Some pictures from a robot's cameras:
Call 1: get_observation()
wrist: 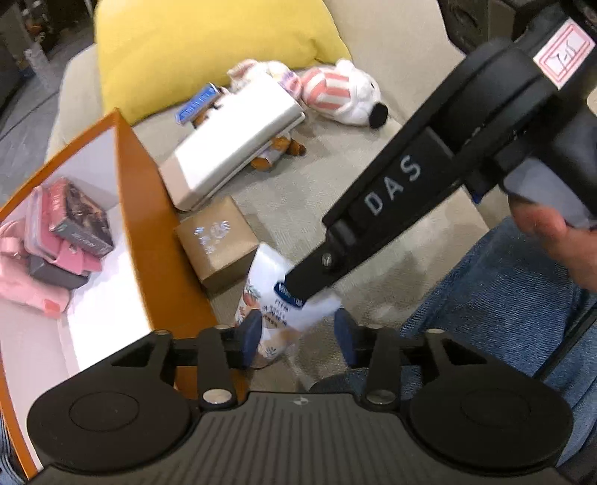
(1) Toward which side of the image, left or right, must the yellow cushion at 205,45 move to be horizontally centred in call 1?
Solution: Right.
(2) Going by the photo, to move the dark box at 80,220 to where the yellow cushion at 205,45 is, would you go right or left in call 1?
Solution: Right.
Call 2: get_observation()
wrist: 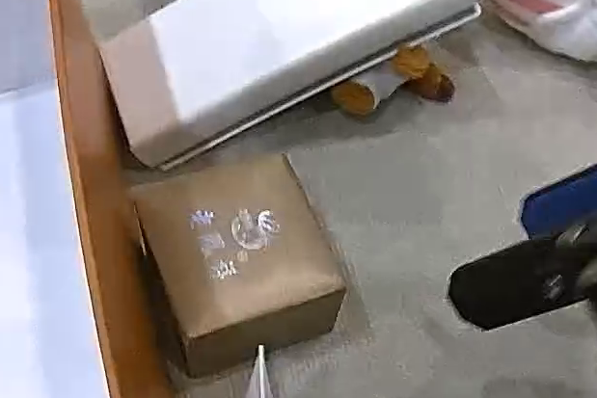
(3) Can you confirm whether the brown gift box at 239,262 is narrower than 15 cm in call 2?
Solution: Yes.
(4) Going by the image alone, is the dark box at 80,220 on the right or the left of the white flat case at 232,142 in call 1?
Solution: Left.
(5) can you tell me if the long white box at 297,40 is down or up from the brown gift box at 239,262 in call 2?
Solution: Up.
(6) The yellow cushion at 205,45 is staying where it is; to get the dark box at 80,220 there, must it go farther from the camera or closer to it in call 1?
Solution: Farther.
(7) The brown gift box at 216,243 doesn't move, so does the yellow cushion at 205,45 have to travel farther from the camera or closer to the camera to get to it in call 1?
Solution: Closer.
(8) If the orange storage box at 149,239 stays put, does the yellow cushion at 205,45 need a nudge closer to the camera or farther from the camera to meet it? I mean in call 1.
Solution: Closer.
